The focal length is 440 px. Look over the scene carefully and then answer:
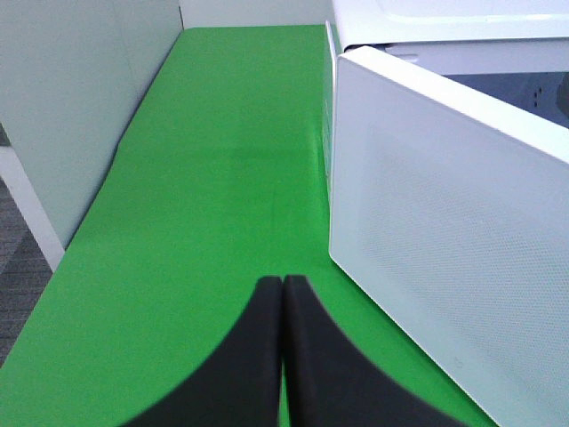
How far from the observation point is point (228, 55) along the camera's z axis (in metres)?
1.008

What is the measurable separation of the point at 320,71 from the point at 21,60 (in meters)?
0.557

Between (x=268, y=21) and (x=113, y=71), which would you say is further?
(x=268, y=21)

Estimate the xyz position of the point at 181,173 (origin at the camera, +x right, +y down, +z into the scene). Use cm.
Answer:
(-15.3, -3.2, 66.3)

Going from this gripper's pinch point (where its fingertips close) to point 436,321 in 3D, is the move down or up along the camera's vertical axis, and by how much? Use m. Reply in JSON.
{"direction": "down", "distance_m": 0.077}

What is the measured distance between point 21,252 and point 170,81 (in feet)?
3.218

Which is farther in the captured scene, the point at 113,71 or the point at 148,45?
the point at 148,45

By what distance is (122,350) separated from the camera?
0.436m

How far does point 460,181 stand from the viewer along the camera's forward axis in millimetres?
297

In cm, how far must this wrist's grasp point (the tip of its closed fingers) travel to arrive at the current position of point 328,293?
36.3

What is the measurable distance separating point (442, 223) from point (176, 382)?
0.901 feet

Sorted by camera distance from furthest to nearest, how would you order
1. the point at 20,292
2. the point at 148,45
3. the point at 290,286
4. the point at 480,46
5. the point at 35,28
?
the point at 20,292
the point at 148,45
the point at 35,28
the point at 480,46
the point at 290,286

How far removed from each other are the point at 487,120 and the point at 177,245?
0.392m

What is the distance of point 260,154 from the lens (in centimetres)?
68.9

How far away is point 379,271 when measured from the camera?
0.425 meters

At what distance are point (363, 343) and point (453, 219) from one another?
0.563ft

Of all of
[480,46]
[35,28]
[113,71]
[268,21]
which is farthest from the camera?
[268,21]

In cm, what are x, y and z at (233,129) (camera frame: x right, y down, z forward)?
(-8.5, -11.1, 75.5)

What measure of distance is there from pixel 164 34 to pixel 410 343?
0.872 m

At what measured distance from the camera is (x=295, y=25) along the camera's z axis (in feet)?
3.776

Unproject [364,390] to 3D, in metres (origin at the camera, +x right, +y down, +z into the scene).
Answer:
(0.012, 0.030, 0.067)

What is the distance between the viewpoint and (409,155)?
0.331 meters

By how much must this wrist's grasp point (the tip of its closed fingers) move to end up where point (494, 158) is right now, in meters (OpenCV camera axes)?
(0.128, -0.053, 0.147)

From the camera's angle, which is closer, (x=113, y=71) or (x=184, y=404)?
(x=184, y=404)

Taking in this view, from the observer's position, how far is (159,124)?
0.786 meters

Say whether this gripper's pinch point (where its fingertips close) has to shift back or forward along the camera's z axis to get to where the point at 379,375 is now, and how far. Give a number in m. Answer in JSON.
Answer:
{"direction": "back", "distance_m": 0.048}

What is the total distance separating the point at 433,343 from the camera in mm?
394
